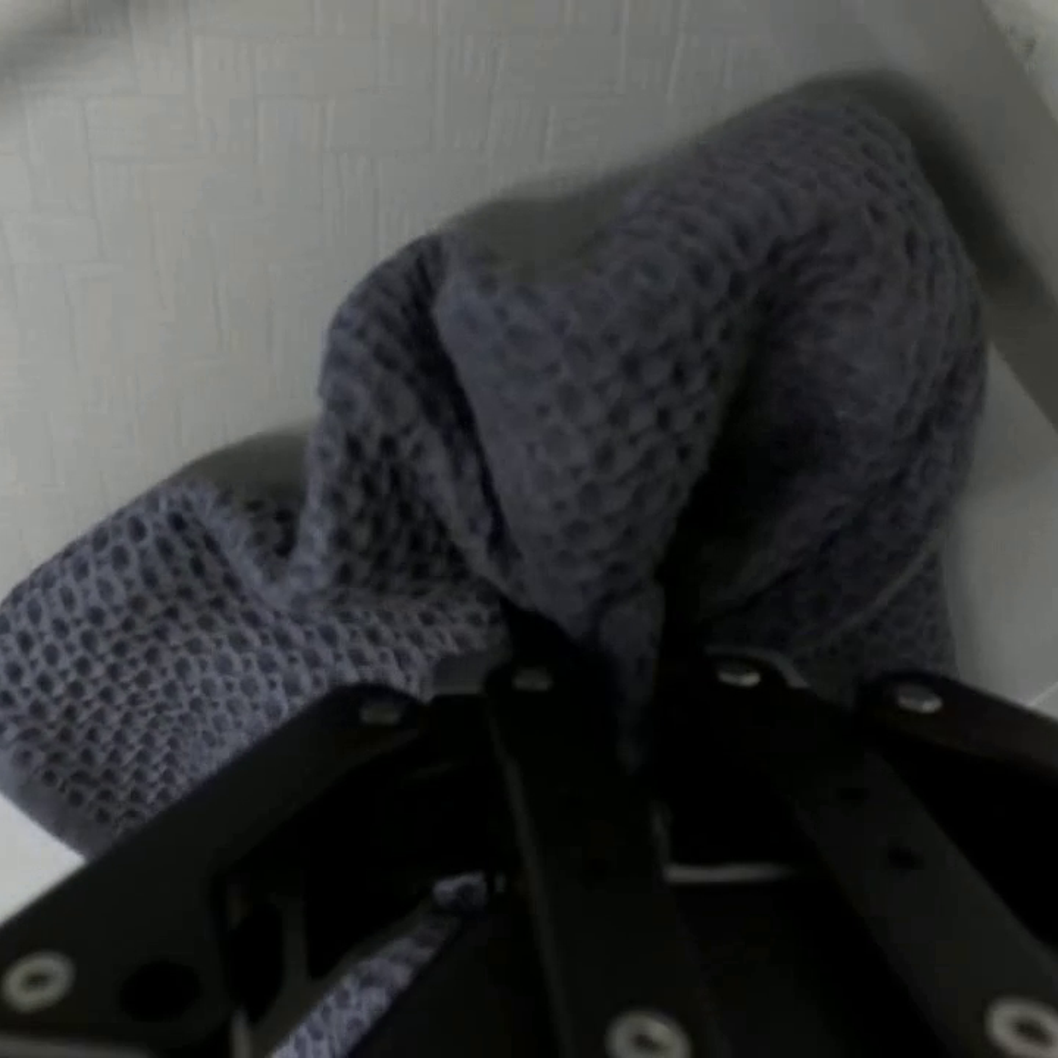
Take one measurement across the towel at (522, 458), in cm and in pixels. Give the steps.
Physical size ≈ 14.3 cm
Edge pixels: (49, 560), (984, 359)
Apparent size = sqrt((984 - 49)^2 + (560 - 359)^2) = 956 px
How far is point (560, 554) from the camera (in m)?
0.14
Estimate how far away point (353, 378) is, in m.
0.14
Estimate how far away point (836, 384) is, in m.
0.14
